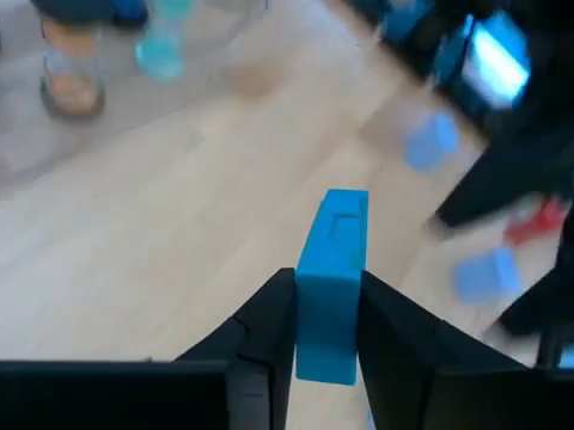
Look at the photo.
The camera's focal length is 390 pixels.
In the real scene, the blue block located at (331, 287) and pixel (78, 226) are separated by 25.5 centimeters, point to point.
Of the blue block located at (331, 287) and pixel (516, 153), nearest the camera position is the blue block located at (331, 287).
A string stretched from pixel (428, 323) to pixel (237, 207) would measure 28.3 centimeters.
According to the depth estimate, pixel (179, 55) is 38.2 centimeters from the camera.
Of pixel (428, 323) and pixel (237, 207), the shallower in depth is pixel (428, 323).
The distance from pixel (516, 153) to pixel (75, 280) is 26.6 centimeters.
